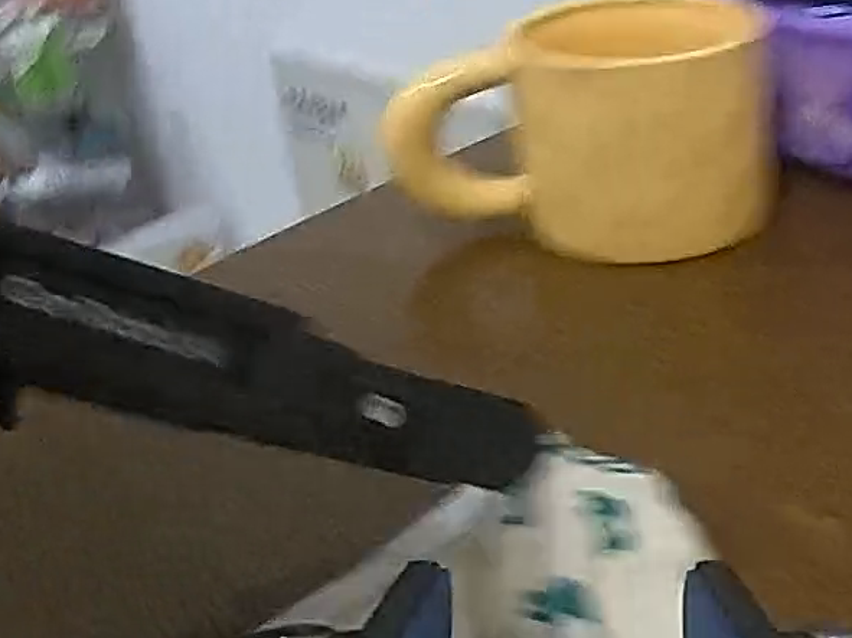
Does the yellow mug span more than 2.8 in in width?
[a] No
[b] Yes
b
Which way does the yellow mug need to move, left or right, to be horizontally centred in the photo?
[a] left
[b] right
a
